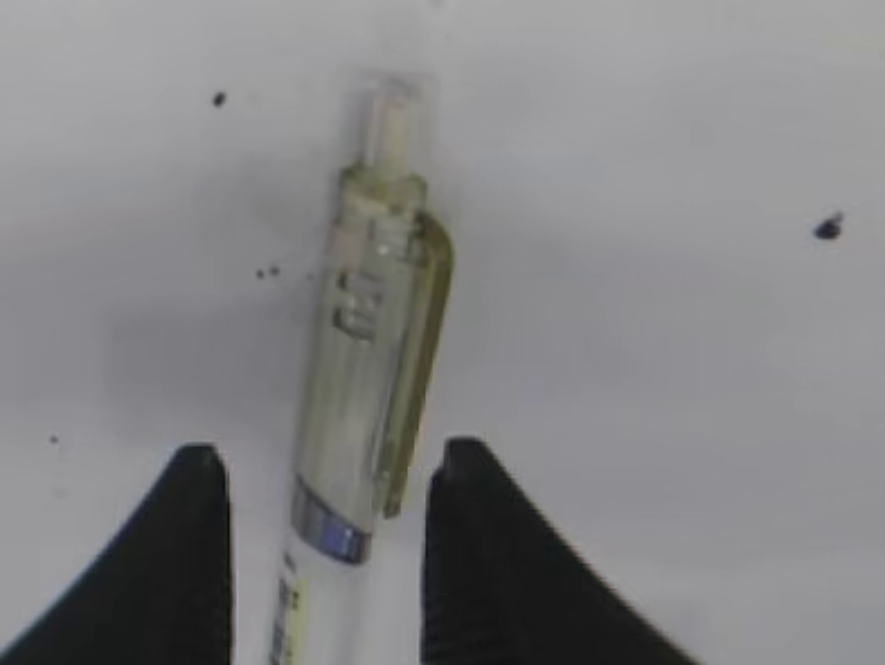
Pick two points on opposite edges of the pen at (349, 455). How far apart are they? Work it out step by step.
Actual size: about 1.6 cm
Edge pixels: (293, 447), (411, 465)
Apparent size = sqrt((411 - 293)^2 + (465 - 447)^2) = 119 px
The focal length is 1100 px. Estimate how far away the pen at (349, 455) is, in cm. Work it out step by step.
Depth = focal length * actual size / apparent size = 1100 * 1.6 / 119 = 14.8 cm
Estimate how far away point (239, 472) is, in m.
0.154
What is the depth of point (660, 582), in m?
0.162
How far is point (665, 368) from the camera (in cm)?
14.9
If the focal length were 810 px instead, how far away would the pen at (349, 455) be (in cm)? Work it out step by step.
Depth = focal length * actual size / apparent size = 810 * 1.6 / 119 = 10.9 cm
